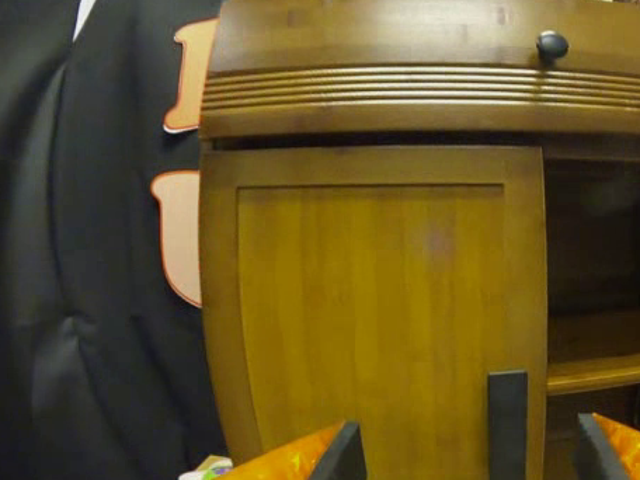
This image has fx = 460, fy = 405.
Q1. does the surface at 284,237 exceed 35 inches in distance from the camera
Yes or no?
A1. no

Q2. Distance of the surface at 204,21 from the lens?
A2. 36.9 inches

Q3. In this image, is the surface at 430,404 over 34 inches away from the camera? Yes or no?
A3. no

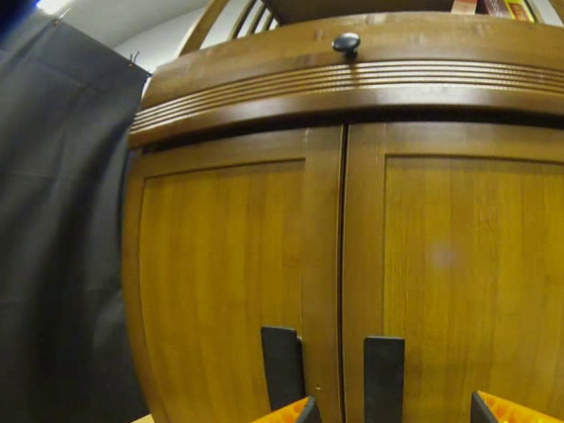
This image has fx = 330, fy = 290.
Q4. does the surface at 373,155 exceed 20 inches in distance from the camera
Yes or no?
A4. no

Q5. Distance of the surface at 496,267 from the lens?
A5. 7.9 inches

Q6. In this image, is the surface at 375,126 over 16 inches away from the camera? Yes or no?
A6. no

